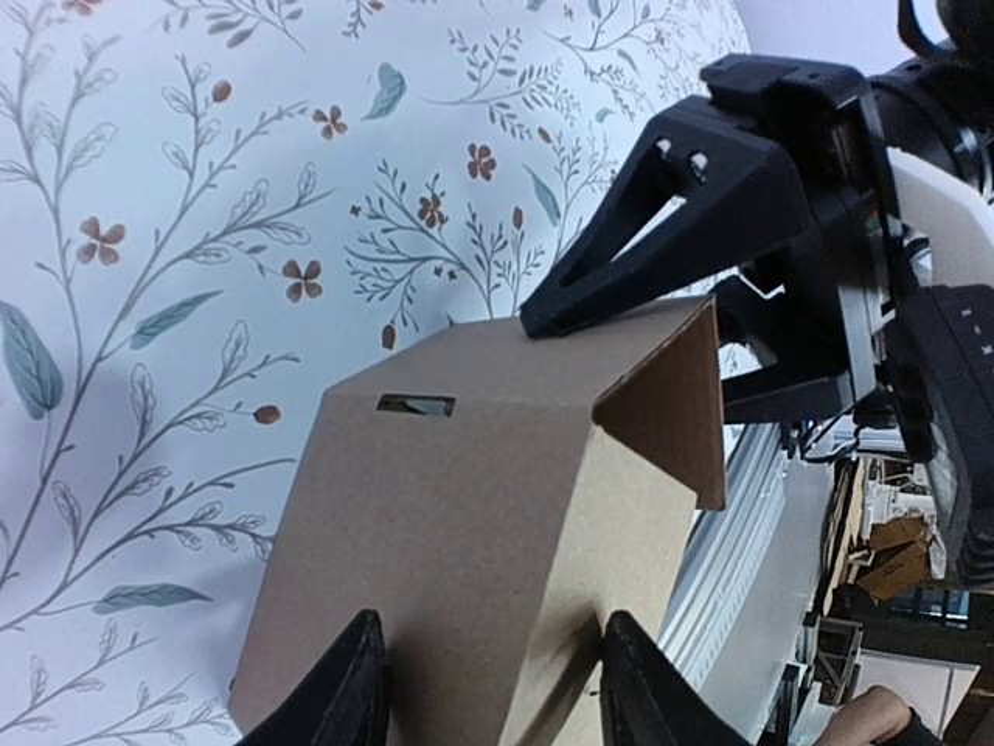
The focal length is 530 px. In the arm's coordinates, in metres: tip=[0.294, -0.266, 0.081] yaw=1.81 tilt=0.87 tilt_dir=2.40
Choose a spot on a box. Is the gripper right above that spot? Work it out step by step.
Box: pixel (499, 488)
Spot straight below the gripper: (494, 638)
Offset right in the image ≈ 0.000 m
Offset up in the image ≈ 0.030 m
Image right, in the arm's axes = (cos(yaw), sin(yaw)) = (cos(1.81), sin(1.81)) = (-0.237, 0.972)
Image up, in the arm's axes = (-sin(yaw), cos(yaw)) = (-0.972, -0.237)
Move = offset right * image right + offset up * image up = 0.000 * (-0.237, 0.972) + 0.030 * (-0.972, -0.237) = (-0.029, -0.007) m
New position = tip + move = (0.294, -0.266) + (-0.029, -0.007) = (0.265, -0.273) m
Length of the move = sqrt((-0.029)^2 + (-0.007)^2) = 0.030 m
Lined up (within 0.02 m)? 0.030 >= 0.02, so no
